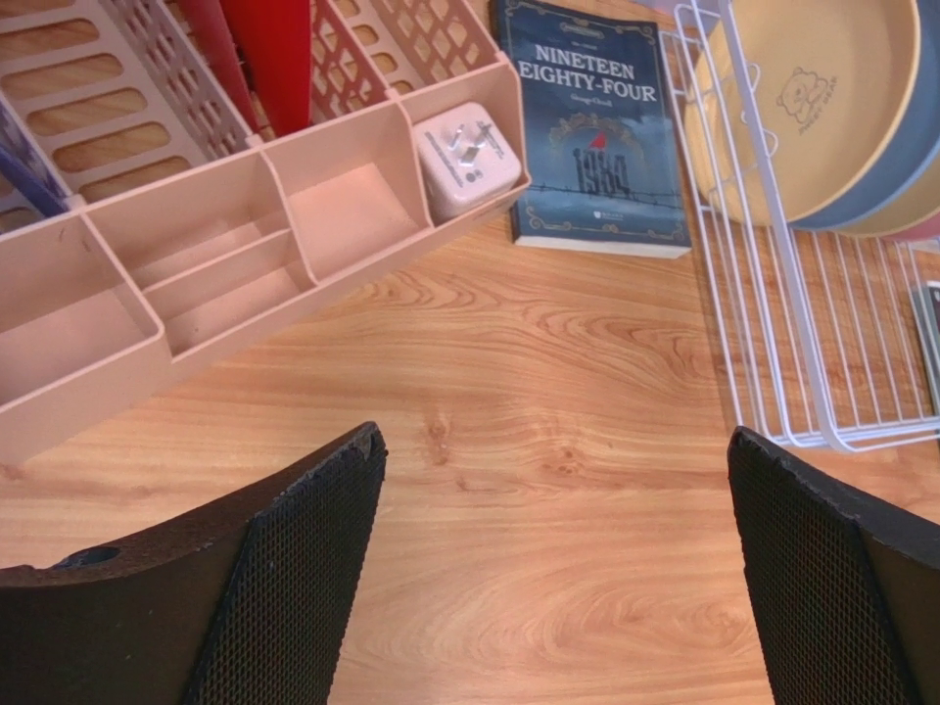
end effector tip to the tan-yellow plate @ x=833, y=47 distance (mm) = 433
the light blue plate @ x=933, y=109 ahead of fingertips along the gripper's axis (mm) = 325
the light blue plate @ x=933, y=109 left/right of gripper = right
